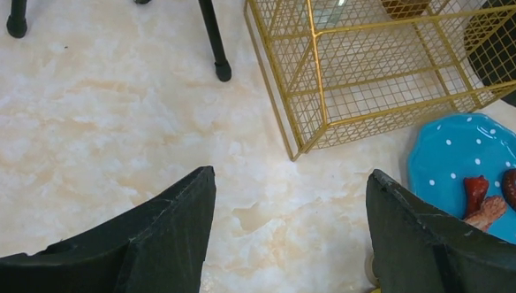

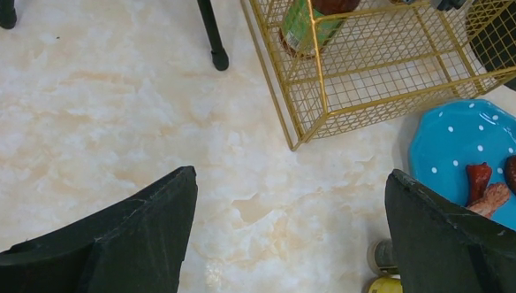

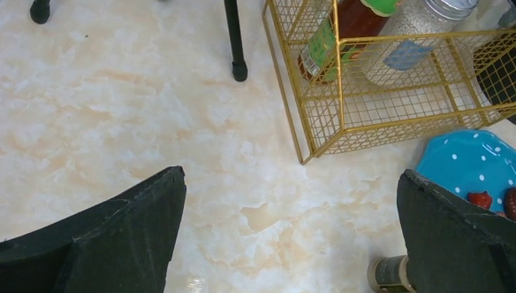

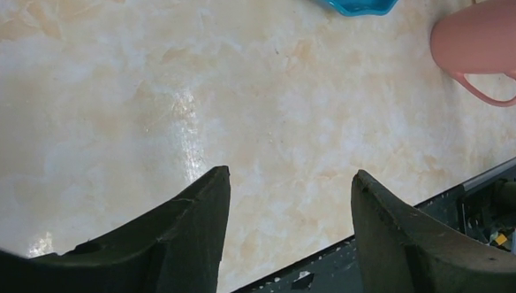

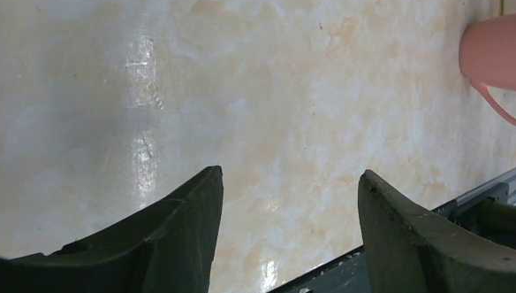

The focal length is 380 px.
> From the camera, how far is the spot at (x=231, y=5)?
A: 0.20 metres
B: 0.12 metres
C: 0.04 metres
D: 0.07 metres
A
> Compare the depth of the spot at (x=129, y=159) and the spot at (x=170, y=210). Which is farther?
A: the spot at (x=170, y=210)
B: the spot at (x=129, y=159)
B
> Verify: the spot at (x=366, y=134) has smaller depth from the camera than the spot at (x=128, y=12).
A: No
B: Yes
A
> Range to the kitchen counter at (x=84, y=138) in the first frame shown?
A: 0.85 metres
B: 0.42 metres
B
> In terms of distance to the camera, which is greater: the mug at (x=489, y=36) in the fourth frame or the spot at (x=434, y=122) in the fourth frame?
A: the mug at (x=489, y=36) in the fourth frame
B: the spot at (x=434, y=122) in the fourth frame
B
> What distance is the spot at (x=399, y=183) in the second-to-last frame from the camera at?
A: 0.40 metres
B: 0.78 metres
A
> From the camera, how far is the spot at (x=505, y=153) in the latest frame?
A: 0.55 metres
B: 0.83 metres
A
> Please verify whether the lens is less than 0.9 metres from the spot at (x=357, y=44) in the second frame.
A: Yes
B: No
A
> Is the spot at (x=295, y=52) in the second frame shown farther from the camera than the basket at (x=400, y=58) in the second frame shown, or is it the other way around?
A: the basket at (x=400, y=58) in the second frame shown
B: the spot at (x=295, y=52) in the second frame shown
A
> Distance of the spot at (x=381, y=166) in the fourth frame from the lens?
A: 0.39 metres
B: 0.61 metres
A
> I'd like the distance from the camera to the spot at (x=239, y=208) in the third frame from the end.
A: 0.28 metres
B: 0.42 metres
B
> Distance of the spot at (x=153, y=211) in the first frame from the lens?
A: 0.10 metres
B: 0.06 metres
A
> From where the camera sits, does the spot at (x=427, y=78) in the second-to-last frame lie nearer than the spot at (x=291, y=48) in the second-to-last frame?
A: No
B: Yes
A
